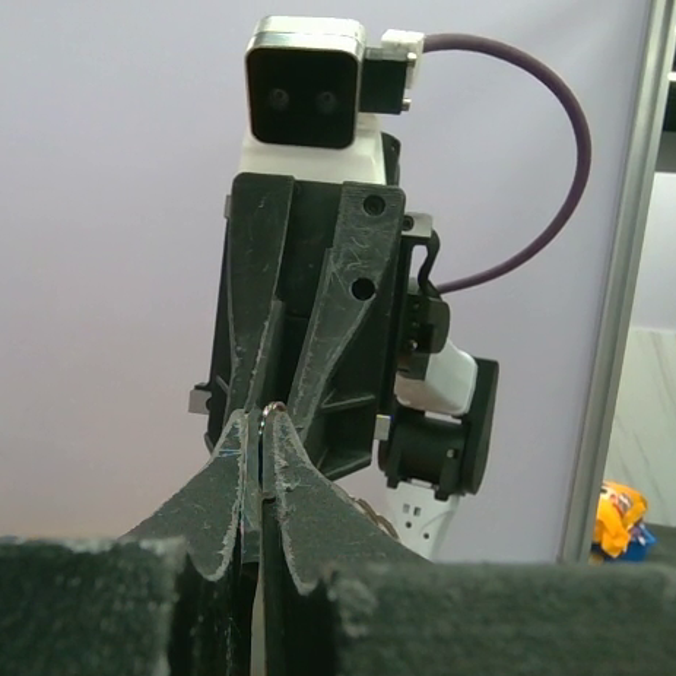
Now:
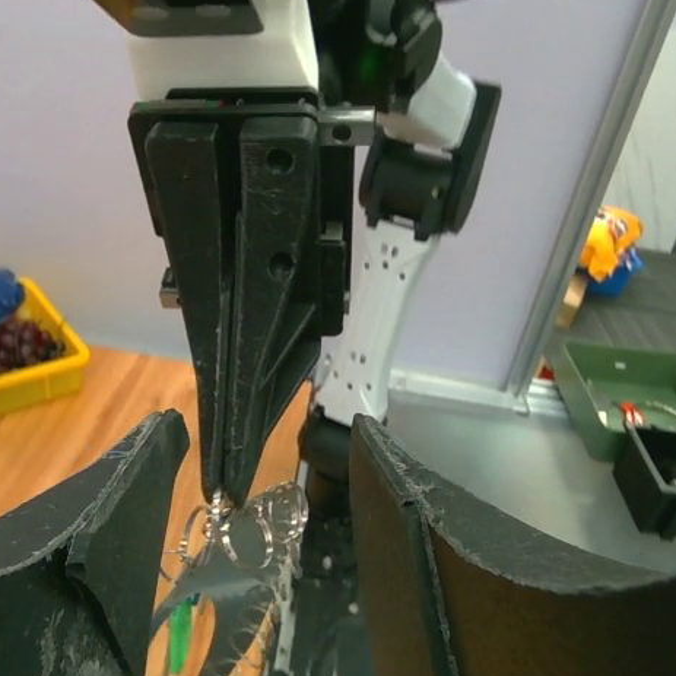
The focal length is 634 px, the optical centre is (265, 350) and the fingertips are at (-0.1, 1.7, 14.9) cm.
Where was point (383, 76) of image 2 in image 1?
[404, 341]
